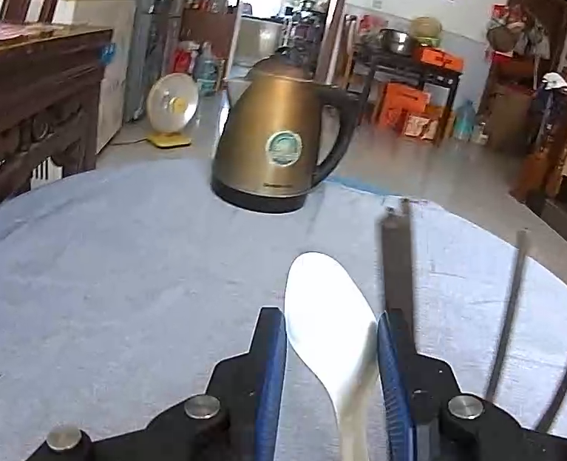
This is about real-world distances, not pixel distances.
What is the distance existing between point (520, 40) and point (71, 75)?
4826 millimetres

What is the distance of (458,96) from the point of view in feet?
14.501

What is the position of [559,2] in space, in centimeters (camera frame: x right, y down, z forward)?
(303.7, -252.4, 389.7)

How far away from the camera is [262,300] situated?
45.8cm

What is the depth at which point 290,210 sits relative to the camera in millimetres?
662

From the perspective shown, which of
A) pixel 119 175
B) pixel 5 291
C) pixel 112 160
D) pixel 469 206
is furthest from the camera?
pixel 469 206

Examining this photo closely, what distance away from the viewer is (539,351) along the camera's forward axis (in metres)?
0.449

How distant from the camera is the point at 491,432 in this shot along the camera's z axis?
0.069m

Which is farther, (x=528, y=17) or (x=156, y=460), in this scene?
(x=528, y=17)

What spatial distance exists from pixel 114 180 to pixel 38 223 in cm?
16.8

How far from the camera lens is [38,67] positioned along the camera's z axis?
0.568 m

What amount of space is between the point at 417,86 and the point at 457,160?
36.45 inches

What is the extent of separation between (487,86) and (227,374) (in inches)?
199.09

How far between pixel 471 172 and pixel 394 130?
0.946 metres

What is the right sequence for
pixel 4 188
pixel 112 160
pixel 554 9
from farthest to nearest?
pixel 554 9, pixel 112 160, pixel 4 188

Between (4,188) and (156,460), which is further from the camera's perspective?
(4,188)

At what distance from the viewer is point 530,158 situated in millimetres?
2916

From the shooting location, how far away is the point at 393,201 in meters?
0.789

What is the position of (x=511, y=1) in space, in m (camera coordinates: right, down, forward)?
(2.388, -2.426, 3.926)

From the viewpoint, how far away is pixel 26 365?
1.012ft

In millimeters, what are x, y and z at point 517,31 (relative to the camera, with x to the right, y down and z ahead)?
(2469, -2112, 4035)

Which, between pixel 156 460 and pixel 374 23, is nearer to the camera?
pixel 156 460

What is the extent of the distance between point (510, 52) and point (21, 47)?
4.870 metres
